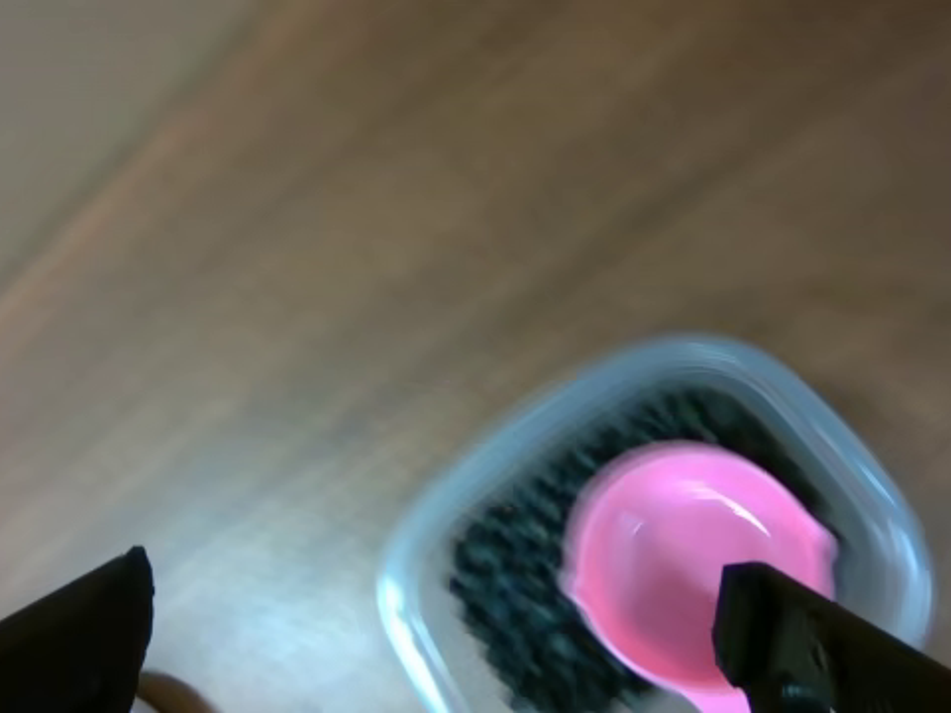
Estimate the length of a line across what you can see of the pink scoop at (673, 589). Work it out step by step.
Real size ≈ 7.6 cm
Endpoints: (623, 660), (760, 470)
Apparent size = sqrt((760 - 623)^2 + (660 - 470)^2) = 234 px
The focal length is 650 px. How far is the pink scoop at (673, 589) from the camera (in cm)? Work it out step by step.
Distance from the camera = focal length * real size / apparent size = 650 * 7.6 / 234 = 21.1 cm
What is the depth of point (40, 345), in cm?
41.2
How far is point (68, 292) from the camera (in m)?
0.41
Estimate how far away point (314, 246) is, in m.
0.34
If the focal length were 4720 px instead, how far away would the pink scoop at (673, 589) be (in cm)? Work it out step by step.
Distance from the camera = focal length * real size / apparent size = 4720 * 7.6 / 234 = 153.3 cm
